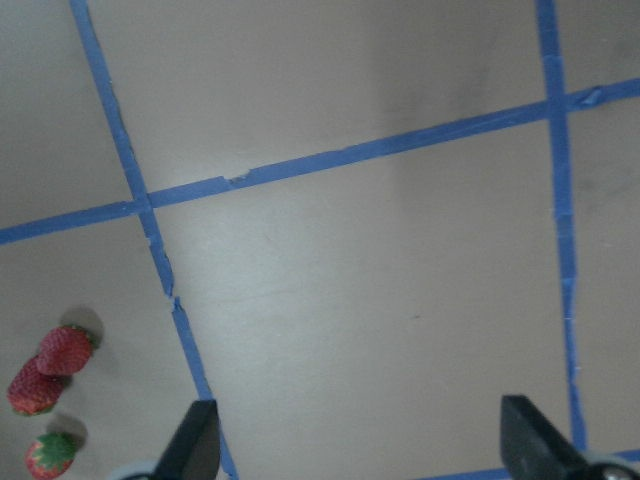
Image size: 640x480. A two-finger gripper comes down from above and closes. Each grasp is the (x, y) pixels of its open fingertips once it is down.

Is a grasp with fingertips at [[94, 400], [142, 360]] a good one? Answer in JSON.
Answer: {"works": false, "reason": "misses"}

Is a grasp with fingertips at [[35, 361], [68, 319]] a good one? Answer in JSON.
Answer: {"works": false, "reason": "blocked"}

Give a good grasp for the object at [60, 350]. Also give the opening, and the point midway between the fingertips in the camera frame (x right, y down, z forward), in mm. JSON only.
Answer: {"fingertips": [[73, 302], [75, 385]], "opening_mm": 62, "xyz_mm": [-163, 68, 306]}

